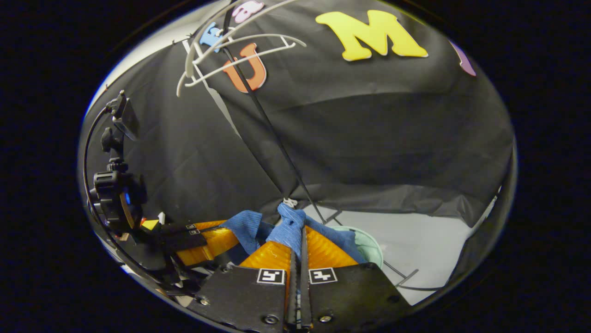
### Check whether the spot at pixel 208,127 lies at a greater depth than the spot at pixel 317,134.
yep

### Check whether the spot at pixel 316,145 lies at a greater depth than the spot at pixel 215,183.
nope

### Check whether the spot at pixel 287,99 lies at a greater depth than the spot at pixel 294,70.
yep

